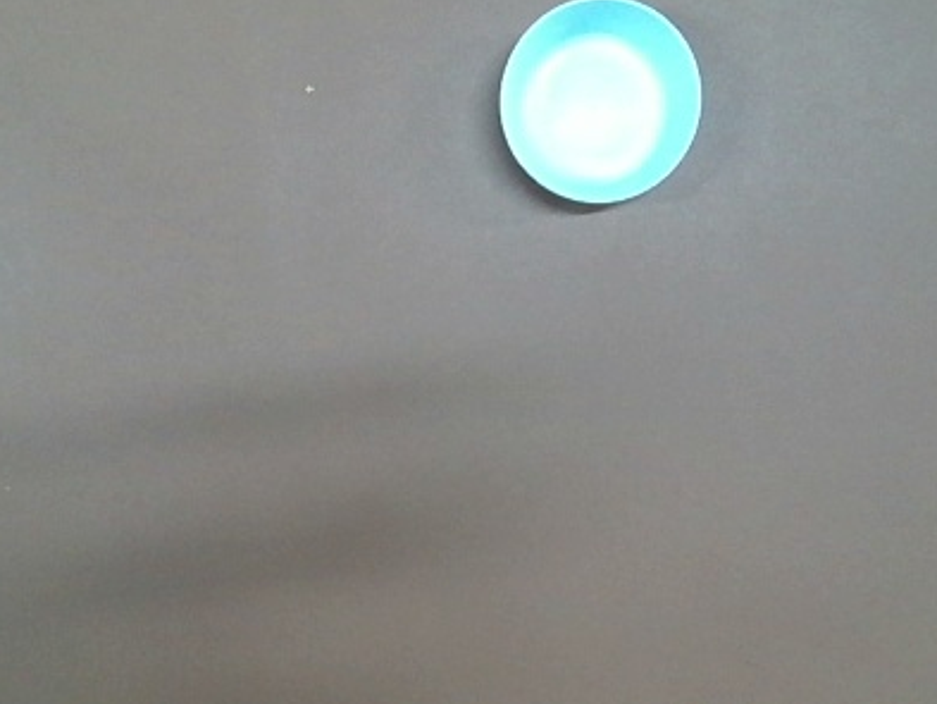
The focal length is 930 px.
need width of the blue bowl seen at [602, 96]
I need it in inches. 4.8 inches.
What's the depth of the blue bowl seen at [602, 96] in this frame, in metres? 0.585 metres.
